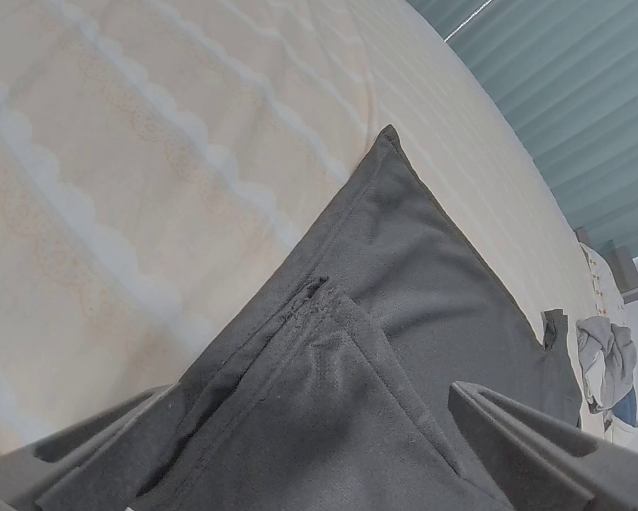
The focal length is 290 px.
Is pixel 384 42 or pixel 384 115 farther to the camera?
pixel 384 42

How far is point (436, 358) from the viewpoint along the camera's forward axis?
19.1 cm

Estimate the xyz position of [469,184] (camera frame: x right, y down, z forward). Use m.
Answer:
(0.214, -0.100, 0.375)

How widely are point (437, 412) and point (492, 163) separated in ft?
1.694

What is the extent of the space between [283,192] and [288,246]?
35 millimetres

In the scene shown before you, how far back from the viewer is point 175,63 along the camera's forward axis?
0.159m

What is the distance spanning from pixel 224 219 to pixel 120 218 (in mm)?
50

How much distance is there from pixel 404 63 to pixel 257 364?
1.711ft

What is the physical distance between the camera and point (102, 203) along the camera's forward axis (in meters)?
0.109

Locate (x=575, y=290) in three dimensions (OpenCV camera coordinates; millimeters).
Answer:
(750, 106, 672)

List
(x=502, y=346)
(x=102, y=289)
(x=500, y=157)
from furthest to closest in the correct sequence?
(x=500, y=157) > (x=502, y=346) > (x=102, y=289)

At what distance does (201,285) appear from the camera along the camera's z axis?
125 millimetres

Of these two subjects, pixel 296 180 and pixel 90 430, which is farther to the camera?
pixel 296 180

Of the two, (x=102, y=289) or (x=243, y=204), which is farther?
(x=243, y=204)

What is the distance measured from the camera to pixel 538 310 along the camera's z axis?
15.36 inches

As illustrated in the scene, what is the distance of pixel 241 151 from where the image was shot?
0.164m

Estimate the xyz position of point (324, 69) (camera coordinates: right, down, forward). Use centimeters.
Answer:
(0.6, -18.6, 25.8)

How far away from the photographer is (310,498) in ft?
0.349

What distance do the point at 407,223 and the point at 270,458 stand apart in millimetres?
191

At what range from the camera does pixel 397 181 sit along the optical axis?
0.806ft

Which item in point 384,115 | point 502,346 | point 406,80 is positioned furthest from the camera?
point 406,80

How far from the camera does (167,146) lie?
5.39 inches

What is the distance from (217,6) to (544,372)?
56.1 centimetres
